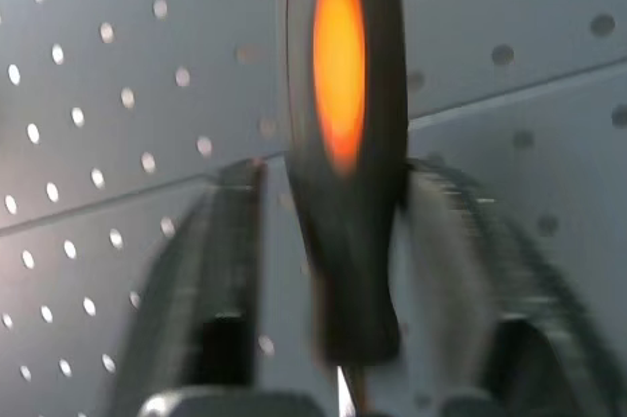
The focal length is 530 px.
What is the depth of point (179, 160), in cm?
19.1
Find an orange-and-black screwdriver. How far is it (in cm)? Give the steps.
Pixel: (341, 115)
Edges: (288, 129), (407, 124)
Span in pixels = sqrt((407 - 288)^2 + (129 - 124)^2) = 119 px
Actual span ≈ 2.2 cm
Depth = focal length * actual span / span in pixels = 530 * 2.2 / 119 = 9.8 cm
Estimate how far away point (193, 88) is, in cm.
18.3
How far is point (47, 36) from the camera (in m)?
0.200
